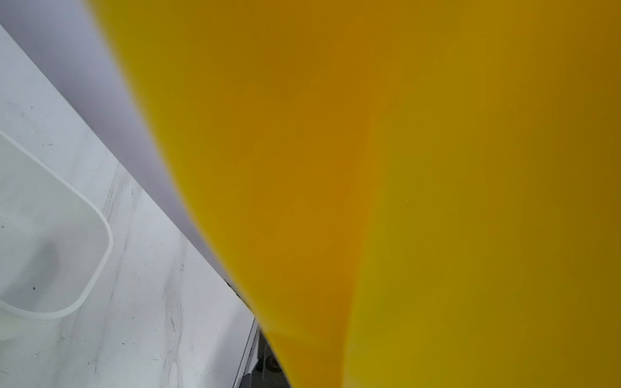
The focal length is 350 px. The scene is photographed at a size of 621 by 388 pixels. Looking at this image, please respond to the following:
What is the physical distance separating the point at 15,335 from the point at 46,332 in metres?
0.043

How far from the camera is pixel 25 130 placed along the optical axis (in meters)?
0.513

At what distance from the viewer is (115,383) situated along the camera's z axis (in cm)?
39.5

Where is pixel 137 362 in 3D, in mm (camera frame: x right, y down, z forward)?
(-210, 194, 433)

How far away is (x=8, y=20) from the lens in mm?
637

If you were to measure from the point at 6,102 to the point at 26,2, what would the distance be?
218mm

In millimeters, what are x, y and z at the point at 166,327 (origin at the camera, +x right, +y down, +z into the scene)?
(-202, 179, 504)

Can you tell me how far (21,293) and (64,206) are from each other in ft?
0.310

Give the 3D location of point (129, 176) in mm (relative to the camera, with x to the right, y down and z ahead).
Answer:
(-303, -24, 636)

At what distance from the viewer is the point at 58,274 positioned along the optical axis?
41.1cm

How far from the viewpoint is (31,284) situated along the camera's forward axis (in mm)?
388

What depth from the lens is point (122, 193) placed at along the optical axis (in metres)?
0.600

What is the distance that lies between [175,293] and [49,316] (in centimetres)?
24.6

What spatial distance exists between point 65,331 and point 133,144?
0.366m

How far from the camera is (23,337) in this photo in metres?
0.352

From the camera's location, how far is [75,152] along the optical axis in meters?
0.566

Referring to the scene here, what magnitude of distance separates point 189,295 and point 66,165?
243mm

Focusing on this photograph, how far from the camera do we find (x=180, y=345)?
50.4 cm
